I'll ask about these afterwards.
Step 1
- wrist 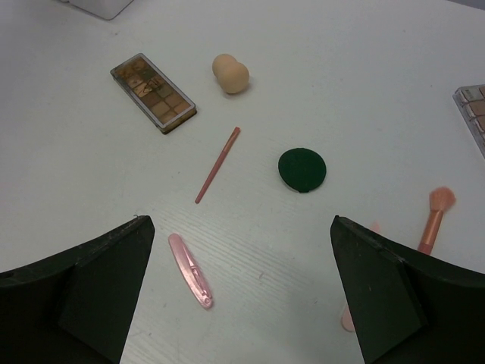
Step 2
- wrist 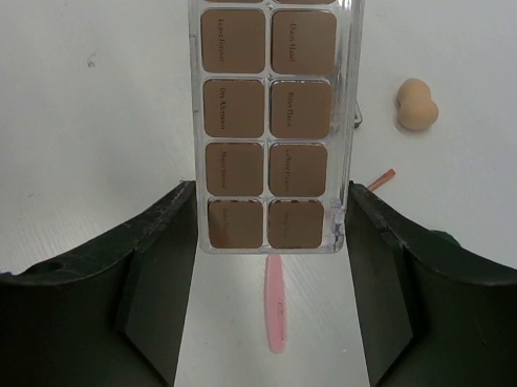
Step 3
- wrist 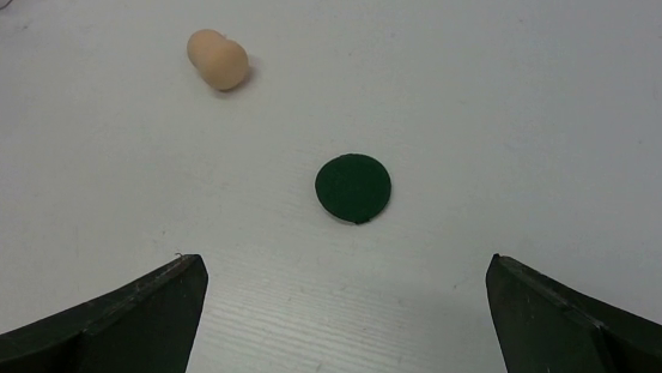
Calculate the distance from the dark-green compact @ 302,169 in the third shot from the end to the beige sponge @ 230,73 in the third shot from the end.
~14.1 cm
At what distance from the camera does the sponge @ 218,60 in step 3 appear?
Maybe 34.8 cm.
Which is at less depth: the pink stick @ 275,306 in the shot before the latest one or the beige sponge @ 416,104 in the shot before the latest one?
The pink stick is in front.
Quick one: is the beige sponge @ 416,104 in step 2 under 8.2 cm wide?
yes
